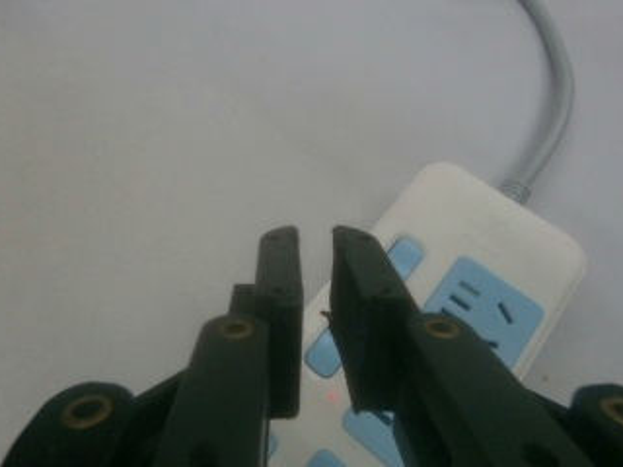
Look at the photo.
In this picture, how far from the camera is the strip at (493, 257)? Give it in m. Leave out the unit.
0.162

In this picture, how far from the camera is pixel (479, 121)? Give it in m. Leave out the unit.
0.224

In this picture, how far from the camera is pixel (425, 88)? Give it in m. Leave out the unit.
0.231

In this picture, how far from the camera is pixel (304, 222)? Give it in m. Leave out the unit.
0.195

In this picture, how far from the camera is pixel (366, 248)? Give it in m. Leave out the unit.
0.093

